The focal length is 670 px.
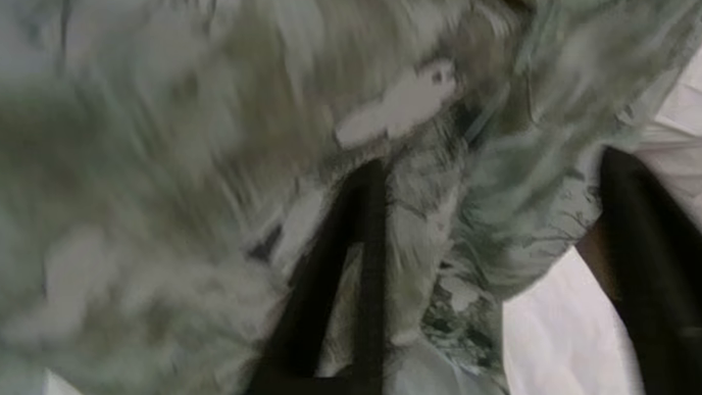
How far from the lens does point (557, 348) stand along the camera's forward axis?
0.662 meters

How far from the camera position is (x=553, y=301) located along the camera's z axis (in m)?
0.700

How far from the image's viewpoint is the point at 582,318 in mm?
696

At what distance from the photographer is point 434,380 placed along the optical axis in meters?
0.598

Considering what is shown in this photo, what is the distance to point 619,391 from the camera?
64.9 centimetres

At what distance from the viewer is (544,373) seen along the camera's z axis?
25.09 inches
